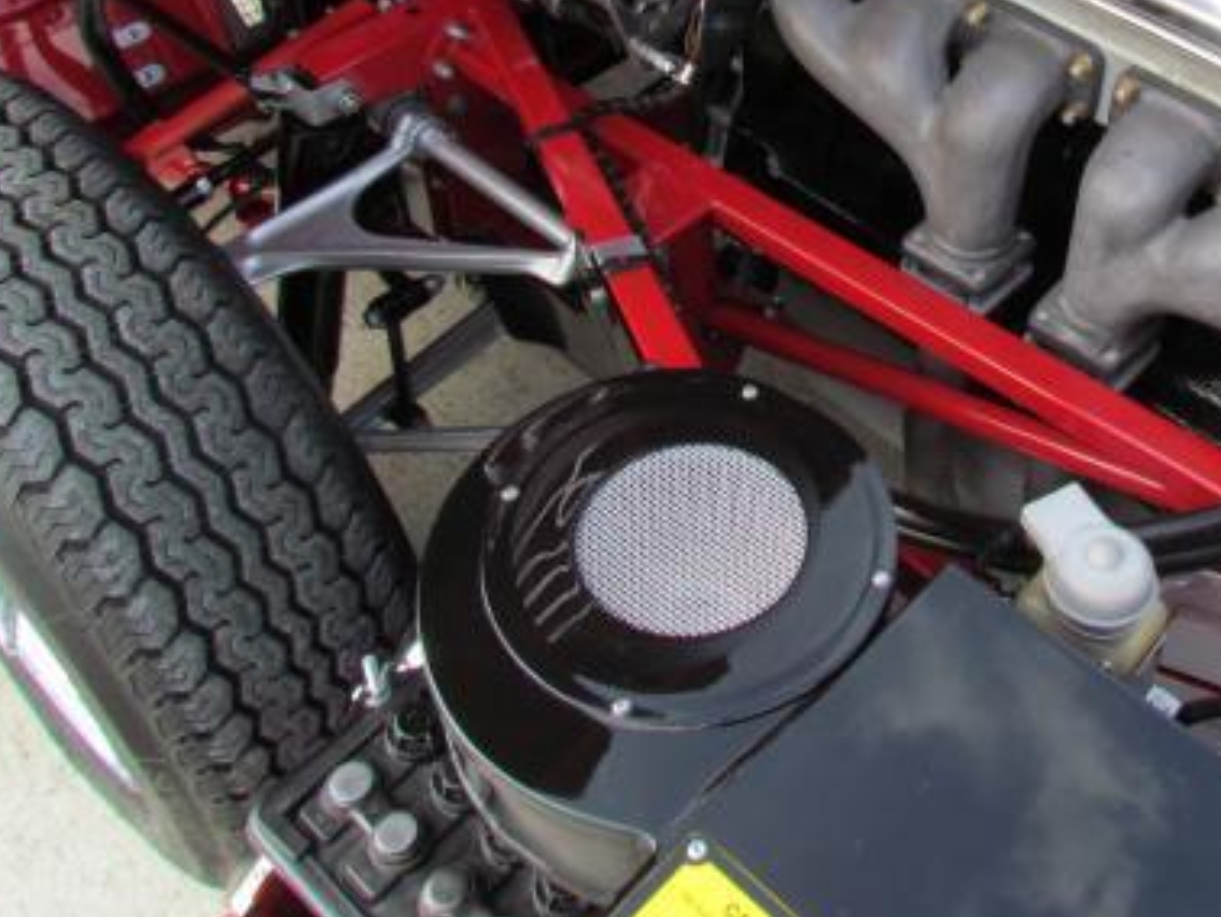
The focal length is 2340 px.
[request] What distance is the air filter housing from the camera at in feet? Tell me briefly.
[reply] The air filter housing lies at roughly 3.2 feet from the camera.
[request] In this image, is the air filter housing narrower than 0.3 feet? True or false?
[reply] false
